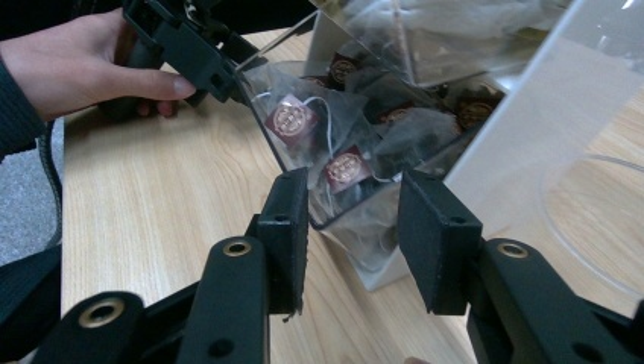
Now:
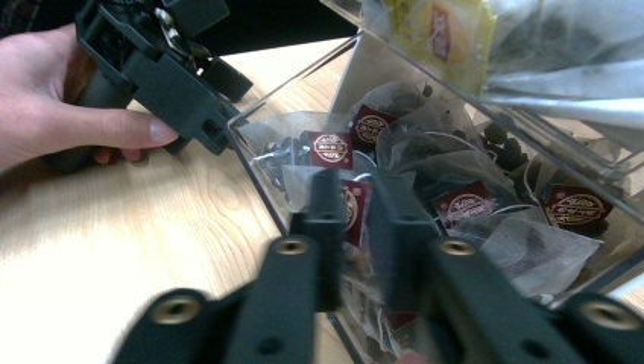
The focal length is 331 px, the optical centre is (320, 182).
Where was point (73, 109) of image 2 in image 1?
[120, 68]
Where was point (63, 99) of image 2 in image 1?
[113, 62]
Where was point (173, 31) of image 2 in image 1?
[192, 6]
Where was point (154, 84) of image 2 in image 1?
[173, 47]
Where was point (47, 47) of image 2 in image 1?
[105, 24]
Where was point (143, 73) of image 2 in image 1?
[168, 38]
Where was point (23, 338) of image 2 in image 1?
[83, 221]
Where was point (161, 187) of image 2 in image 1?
[183, 134]
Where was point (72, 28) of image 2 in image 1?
[120, 9]
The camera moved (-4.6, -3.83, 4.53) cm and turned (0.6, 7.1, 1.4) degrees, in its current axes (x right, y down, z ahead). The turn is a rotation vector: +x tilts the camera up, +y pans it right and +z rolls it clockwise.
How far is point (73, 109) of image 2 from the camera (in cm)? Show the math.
In image 1: (120, 68)
Lens distortion: small
Corrected for the turn = (120, 68) rotated by (-0.6, -7.1, -1.4) degrees = (57, 68)
Shift in y = 68 - 109 = -41 px
Pixels from centre = 68 - 182 = -114 px
Depth = (focal length * move down - pixels from centre * move ahead) / shift = (331 * (-3.83) - (-114) * 4.53) / (-41) = (-1267.73 - (-516.42)) / (-41) = -751.31 / (-41) = 18.3 cm
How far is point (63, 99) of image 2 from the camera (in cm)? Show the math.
In image 1: (113, 62)
Lens distortion: small
Corrected for the turn = (113, 62) rotated by (-0.6, -7.1, -1.4) degrees = (49, 61)
Shift in y = 61 - 99 = -38 px
Pixels from centre = 61 - 182 = -121 px
Depth = (focal length * move down - pixels from centre * move ahead) / shift = (331 * (-3.83) - (-121) * 4.53) / (-38) = (-1267.73 - (-548.13)) / (-38) = -719.6 / (-38) = 18.9 cm
